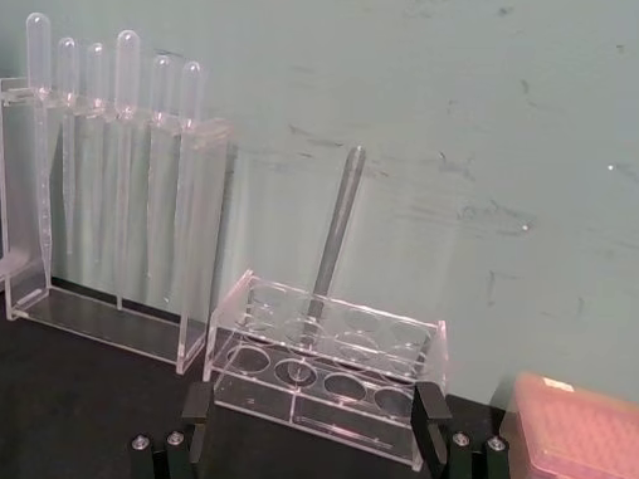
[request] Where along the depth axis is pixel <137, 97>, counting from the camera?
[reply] 32.5 cm
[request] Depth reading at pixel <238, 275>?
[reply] 41.8 cm
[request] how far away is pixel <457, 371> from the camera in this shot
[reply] 40.4 cm
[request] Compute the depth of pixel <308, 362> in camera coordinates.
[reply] 38.7 cm
